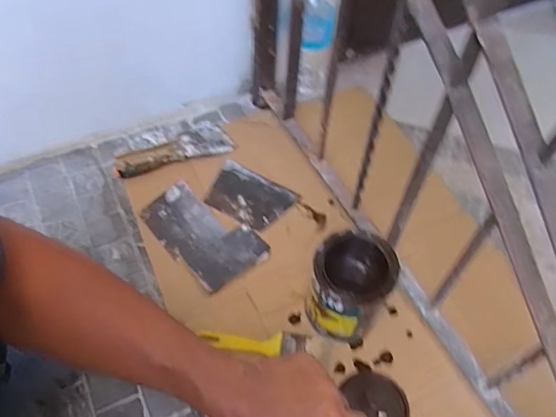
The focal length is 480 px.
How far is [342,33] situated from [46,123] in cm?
63.2

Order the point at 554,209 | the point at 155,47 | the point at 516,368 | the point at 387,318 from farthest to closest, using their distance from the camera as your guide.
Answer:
1. the point at 155,47
2. the point at 387,318
3. the point at 516,368
4. the point at 554,209

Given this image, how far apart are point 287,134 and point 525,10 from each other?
0.92 metres

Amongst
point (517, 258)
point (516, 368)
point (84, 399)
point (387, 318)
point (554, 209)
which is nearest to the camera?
point (554, 209)

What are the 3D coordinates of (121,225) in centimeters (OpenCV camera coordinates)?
(-26.0, 2.9, 79.3)

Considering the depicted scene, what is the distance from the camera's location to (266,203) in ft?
2.69

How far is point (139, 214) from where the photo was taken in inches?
31.01

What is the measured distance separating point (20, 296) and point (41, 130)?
602 mm

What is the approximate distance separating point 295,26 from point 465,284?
51.9cm

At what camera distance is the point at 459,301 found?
32.76 inches

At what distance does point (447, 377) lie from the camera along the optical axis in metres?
0.65

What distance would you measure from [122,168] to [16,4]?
0.28 metres

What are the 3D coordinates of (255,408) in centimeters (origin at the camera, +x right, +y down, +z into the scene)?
(-1.8, 16.7, 39.8)

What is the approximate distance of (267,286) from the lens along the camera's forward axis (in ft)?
2.37

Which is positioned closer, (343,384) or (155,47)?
(343,384)

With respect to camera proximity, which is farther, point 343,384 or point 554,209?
point 343,384

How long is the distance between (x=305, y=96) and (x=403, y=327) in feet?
1.76

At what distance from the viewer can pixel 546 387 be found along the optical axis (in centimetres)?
60.6

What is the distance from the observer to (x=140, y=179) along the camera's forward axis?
2.731 feet

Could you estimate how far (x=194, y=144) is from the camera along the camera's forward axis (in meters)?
0.89

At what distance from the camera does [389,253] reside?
2.006 ft

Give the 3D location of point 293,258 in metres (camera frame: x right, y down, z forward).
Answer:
(0.025, 0.079, 0.760)

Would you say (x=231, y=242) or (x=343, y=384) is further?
(x=231, y=242)
